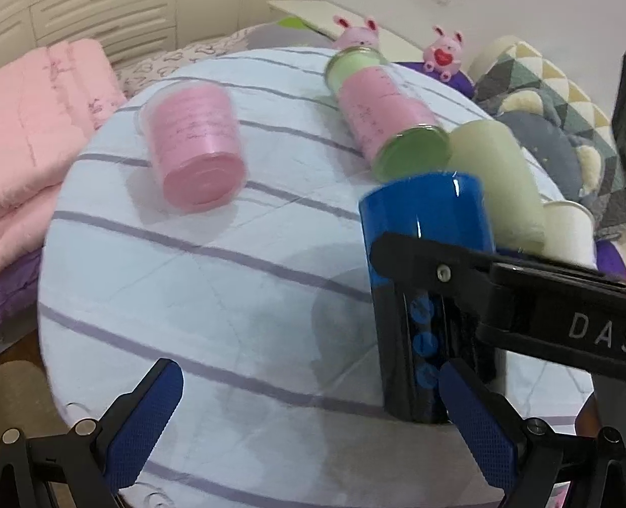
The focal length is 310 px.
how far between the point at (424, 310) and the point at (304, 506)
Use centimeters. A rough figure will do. 11
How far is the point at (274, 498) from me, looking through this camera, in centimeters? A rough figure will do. 12
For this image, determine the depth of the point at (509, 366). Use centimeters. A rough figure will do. 18
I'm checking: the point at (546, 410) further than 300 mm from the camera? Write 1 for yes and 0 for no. 0
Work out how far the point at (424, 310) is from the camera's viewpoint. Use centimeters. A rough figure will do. 12
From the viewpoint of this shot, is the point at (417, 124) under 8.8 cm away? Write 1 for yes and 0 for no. 0
